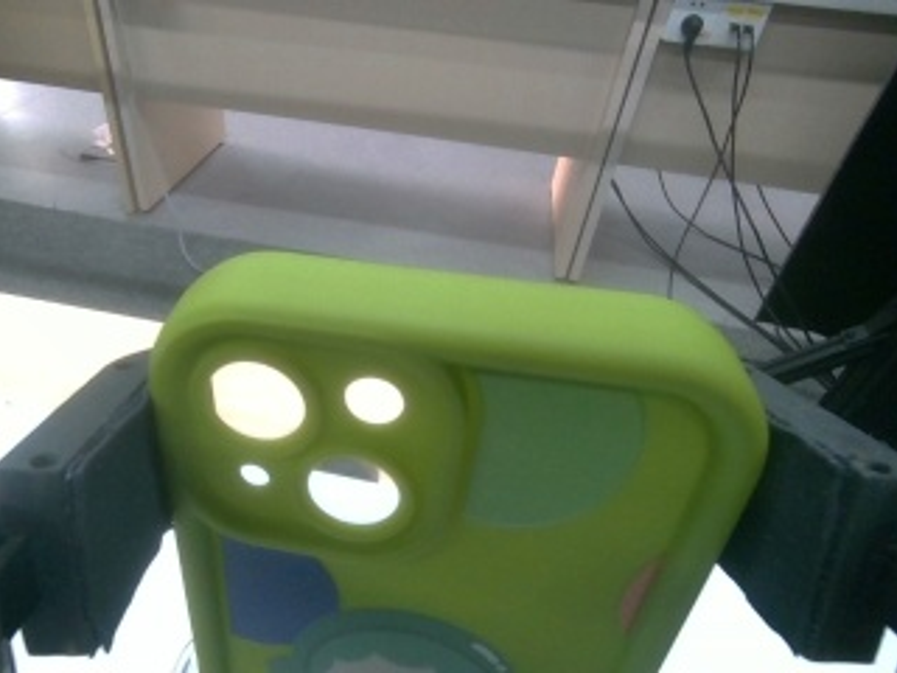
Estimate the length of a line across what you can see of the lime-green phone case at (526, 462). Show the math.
Actual size ≈ 7.6 cm
Edges: (163, 462), (761, 462)
Apparent size = 761 − 163 = 598 px
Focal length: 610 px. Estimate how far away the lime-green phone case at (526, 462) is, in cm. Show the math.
Distance from the camera = focal length × actual size ÷ apparent size = 610 × 7.6 ÷ 598 = 7.8 cm
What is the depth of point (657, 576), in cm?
8.0
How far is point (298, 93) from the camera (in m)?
1.430
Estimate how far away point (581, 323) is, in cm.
7.1
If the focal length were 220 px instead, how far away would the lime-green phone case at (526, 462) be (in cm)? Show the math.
Distance from the camera = focal length × actual size ÷ apparent size = 220 × 7.6 ÷ 598 = 2.8 cm
